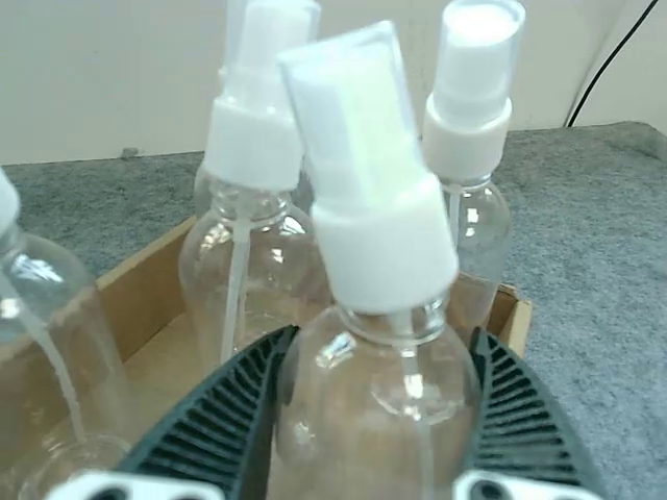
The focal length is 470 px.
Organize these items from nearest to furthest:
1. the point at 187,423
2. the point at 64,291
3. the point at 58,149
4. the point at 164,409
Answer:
the point at 187,423, the point at 64,291, the point at 164,409, the point at 58,149

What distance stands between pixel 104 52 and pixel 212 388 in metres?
0.304

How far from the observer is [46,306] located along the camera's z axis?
0.106 meters

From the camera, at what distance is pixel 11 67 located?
307 millimetres

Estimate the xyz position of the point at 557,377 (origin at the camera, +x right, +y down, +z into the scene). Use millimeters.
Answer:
(92, 55, 206)

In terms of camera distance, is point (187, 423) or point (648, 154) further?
point (648, 154)

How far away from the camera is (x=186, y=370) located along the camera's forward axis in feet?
0.651

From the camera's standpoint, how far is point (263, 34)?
98mm

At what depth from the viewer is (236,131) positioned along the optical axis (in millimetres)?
102

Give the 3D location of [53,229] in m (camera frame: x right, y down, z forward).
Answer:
(-0.172, -0.012, 0.278)

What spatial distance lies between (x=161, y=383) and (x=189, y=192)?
15.9 centimetres

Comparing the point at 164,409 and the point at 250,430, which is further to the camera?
the point at 164,409

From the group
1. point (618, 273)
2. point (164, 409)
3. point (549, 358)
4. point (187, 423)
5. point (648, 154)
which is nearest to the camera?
point (187, 423)

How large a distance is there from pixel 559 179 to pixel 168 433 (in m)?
0.344

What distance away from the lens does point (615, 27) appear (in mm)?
401

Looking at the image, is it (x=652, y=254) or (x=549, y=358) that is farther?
(x=652, y=254)

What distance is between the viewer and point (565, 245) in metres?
0.288

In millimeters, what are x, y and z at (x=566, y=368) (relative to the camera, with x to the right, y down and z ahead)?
(98, 52, 210)

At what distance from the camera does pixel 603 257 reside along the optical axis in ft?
0.914

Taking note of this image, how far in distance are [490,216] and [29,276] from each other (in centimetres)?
11.9

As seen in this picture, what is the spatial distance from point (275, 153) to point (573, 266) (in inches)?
8.82

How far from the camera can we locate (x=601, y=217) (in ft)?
1.036

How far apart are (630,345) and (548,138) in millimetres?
249
